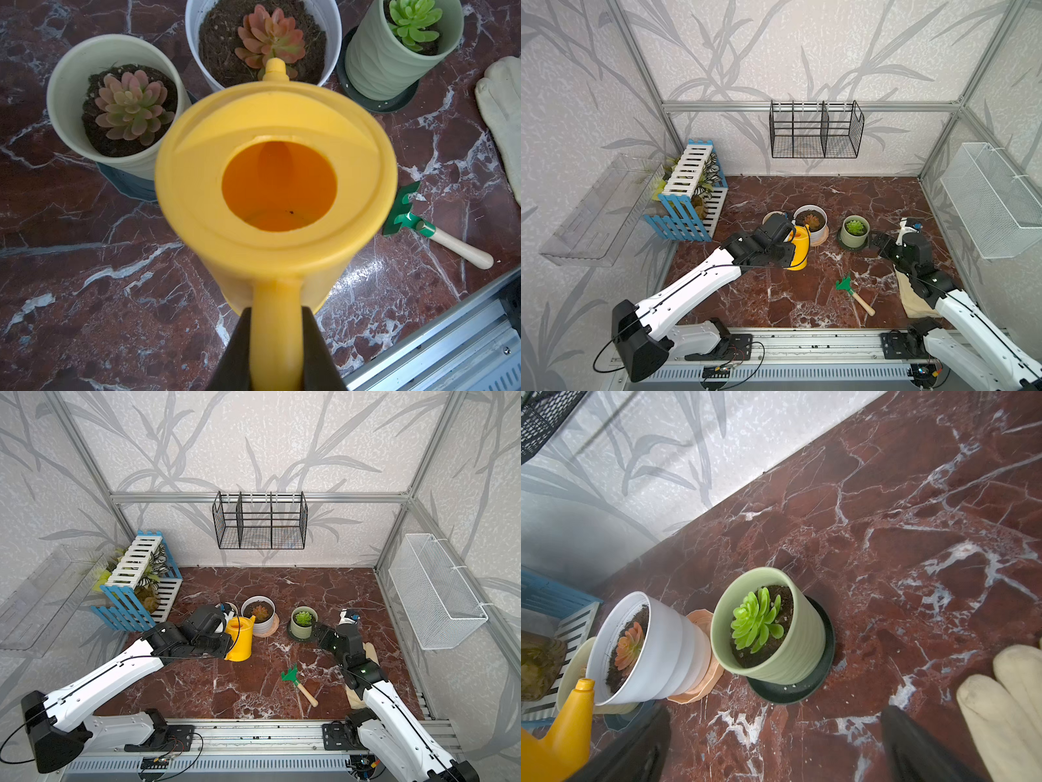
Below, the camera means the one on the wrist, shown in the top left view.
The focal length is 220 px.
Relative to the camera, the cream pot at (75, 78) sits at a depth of 20.0 cm.
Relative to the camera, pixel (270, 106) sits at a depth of 9.1 cm.
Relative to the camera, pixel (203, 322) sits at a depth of 27.0 cm.
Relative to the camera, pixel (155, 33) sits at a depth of 29.9 cm.
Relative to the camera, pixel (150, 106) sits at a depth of 20.9 cm.
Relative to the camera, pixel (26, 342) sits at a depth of 25.8 cm.
